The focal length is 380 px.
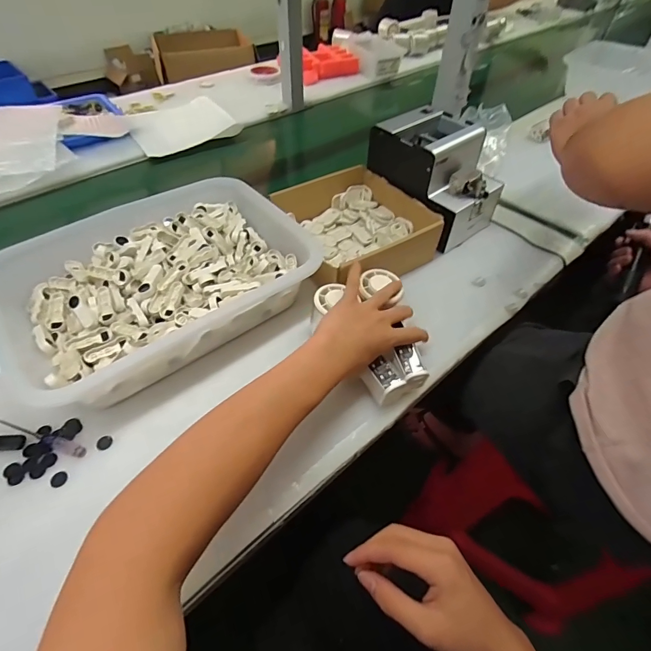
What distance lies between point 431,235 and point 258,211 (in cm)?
25.0

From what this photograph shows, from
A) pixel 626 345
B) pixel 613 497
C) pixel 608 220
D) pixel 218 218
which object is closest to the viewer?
pixel 613 497

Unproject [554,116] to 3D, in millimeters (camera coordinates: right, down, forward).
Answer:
(362, -330, 602)

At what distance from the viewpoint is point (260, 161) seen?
1094mm

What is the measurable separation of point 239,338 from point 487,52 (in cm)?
154.1

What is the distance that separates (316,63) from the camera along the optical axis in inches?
42.20

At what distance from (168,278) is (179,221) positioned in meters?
0.108

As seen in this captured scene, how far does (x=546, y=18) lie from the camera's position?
60.68 inches

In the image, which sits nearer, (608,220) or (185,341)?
(185,341)

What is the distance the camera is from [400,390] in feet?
1.396

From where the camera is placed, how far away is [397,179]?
0.590 meters

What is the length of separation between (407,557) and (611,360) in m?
0.365

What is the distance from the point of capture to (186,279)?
48.7cm

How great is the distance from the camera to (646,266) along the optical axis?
66.2 cm

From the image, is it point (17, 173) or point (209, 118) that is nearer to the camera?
point (17, 173)

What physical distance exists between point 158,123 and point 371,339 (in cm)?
77.8

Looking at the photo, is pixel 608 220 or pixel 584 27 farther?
pixel 584 27

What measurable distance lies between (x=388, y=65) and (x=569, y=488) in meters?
1.118

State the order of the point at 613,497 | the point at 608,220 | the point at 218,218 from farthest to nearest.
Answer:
the point at 608,220
the point at 218,218
the point at 613,497

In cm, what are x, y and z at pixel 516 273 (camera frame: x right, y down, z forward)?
(28.3, -7.7, 56.4)

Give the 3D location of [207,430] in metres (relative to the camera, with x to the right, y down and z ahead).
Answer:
(-0.083, 0.074, 0.268)

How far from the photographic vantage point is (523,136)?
2.868 feet

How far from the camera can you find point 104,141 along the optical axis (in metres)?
0.784
